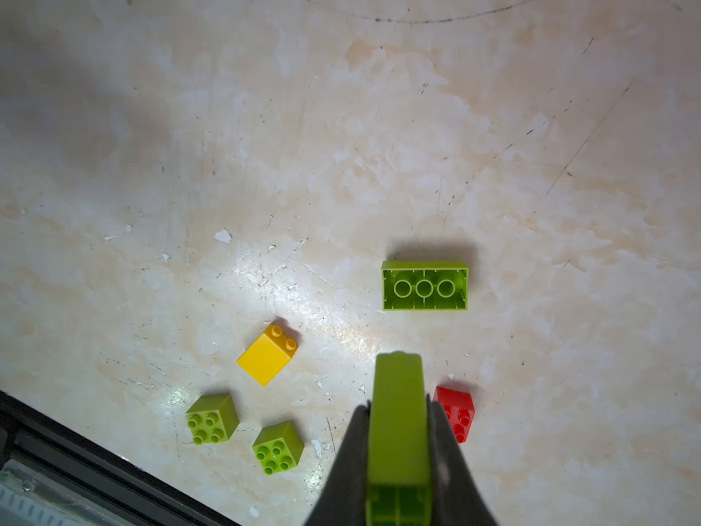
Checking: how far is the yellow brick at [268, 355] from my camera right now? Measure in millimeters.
About 247 mm
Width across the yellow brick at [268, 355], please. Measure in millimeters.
About 31 mm
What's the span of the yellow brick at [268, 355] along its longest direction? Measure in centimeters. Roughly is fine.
About 4 cm
